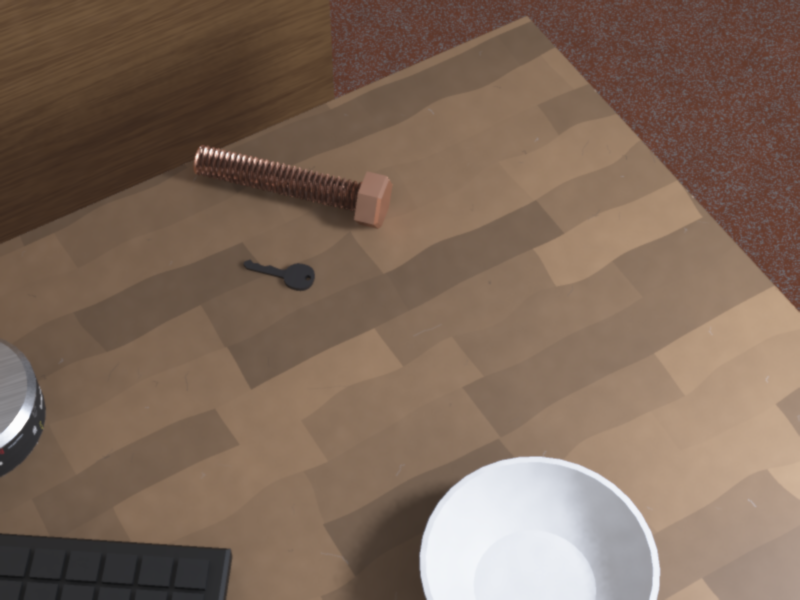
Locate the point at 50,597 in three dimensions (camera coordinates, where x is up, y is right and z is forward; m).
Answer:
(-0.153, -0.180, 0.720)

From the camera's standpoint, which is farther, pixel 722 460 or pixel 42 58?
pixel 42 58

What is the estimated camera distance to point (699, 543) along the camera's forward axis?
757mm

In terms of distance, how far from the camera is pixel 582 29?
2211 mm

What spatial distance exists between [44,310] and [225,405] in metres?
0.131

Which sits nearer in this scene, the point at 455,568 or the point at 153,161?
the point at 455,568

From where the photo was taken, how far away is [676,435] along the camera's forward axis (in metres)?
0.795

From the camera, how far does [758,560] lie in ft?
2.464

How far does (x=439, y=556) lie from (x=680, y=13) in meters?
1.672

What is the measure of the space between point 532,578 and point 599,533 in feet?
0.142

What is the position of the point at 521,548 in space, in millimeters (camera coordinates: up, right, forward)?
(-133, 65, 750)

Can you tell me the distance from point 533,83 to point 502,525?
1.095 ft

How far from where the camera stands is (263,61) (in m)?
1.370

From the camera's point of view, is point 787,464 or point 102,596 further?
point 787,464

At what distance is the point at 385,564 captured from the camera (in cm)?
74.9

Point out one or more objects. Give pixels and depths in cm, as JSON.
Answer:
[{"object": "key", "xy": [289, 274], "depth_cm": 85.4}]

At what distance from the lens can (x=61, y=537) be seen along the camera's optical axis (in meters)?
0.744

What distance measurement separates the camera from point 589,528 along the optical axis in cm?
74.9
